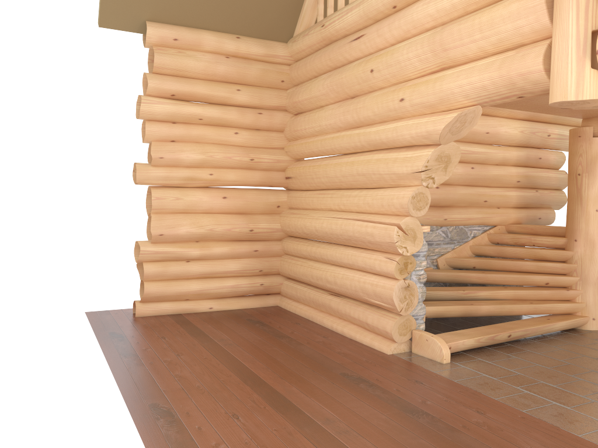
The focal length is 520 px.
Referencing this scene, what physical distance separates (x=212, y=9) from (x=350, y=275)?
4490 mm

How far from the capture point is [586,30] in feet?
12.8

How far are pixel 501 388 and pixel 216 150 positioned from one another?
17.2 ft

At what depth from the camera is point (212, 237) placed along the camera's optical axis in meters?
8.19

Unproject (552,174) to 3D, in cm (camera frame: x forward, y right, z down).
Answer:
(894, 437, -86)

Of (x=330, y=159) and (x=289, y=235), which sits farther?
(x=289, y=235)

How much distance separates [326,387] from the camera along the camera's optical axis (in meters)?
4.99

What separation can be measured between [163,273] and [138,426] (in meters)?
4.00

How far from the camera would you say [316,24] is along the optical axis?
7775mm

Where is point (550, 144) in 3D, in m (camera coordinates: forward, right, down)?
(8.89, 4.32, -1.37)

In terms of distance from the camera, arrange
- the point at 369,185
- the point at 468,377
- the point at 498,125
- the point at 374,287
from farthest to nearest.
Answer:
the point at 498,125 → the point at 369,185 → the point at 374,287 → the point at 468,377

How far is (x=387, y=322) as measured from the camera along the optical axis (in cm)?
616

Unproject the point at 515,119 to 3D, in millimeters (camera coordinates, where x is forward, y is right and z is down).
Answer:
(8572, 3591, -1725)

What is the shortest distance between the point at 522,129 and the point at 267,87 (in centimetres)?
423

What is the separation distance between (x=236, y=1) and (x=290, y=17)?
936 millimetres

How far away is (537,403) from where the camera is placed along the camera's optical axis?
467cm

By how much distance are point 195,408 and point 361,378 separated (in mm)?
1717

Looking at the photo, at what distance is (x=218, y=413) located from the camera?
434 centimetres

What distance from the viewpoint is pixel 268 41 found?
8451 mm

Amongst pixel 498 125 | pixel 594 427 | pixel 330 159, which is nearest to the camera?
pixel 594 427

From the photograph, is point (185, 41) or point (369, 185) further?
point (185, 41)

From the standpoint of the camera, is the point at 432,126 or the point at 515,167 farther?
the point at 515,167

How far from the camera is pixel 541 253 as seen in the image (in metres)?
7.76
